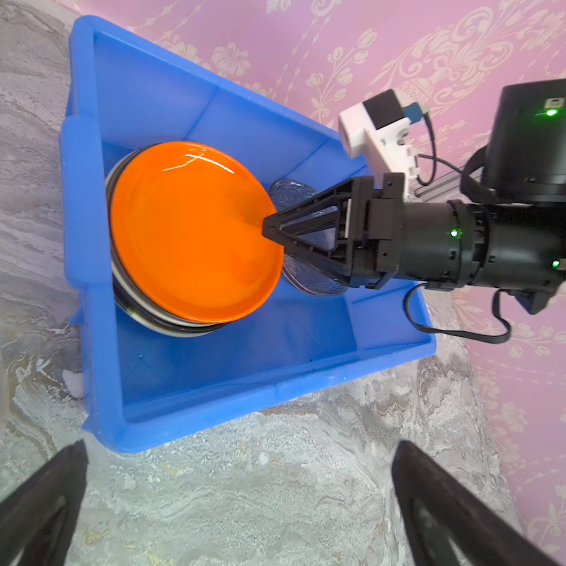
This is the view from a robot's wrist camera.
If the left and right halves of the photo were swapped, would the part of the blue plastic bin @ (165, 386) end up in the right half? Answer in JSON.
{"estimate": "yes"}
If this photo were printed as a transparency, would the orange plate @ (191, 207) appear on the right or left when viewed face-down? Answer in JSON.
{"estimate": "right"}
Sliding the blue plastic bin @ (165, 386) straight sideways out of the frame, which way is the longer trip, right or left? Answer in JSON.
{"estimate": "right"}
